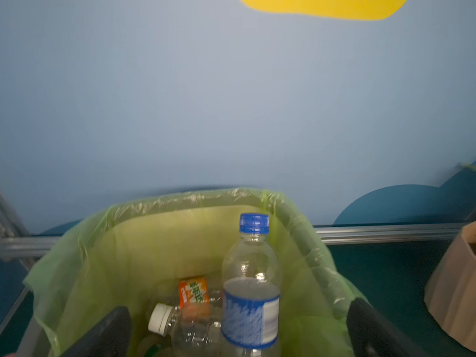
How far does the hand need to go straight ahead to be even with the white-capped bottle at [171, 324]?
roughly 11.9 cm
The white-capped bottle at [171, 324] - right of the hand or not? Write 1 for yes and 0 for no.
0
